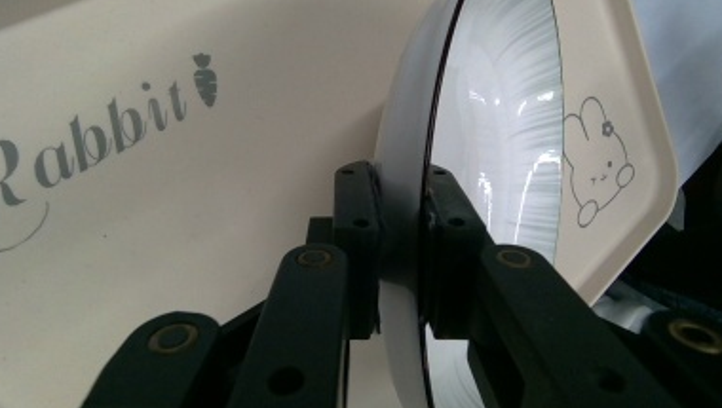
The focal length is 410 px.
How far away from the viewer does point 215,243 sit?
165 mm

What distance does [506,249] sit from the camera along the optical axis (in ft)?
0.26

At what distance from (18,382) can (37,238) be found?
0.05 m

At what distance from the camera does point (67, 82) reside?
139mm

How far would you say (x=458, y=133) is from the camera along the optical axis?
17.7cm

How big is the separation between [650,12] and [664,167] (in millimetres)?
113

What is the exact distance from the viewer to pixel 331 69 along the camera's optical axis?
182 millimetres

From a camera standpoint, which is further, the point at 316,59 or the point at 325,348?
the point at 316,59

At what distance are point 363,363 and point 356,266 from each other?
0.13 metres

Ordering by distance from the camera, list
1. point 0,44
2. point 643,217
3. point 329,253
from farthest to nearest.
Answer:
1. point 643,217
2. point 0,44
3. point 329,253

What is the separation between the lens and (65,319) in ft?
0.47

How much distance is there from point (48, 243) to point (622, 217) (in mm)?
324

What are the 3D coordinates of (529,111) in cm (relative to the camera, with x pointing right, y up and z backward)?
(7.9, 4.4, -19.2)

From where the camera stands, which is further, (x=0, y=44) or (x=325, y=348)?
(x=0, y=44)

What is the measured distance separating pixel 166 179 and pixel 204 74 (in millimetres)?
43

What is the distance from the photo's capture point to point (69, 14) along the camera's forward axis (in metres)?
0.14

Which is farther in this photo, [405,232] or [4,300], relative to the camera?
[4,300]

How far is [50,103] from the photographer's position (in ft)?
0.45

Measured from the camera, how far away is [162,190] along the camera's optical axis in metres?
0.15

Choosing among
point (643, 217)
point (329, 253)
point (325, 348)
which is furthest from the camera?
point (643, 217)

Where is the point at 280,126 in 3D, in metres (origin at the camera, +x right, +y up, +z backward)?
(-0.034, 0.033, -0.173)

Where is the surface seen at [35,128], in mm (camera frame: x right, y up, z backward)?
(-108, 25, -136)

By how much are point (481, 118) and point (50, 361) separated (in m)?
0.19
